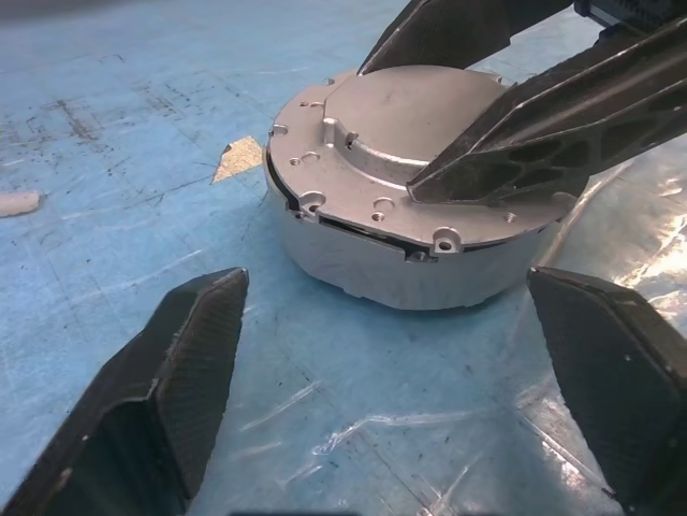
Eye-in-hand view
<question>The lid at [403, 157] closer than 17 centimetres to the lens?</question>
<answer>yes</answer>
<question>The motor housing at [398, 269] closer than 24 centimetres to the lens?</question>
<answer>yes</answer>
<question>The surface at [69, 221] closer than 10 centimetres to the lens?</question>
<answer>no</answer>
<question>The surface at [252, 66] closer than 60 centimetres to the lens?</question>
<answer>yes</answer>
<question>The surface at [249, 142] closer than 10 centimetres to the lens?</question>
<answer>no</answer>
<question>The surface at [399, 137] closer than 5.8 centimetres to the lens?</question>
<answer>no</answer>
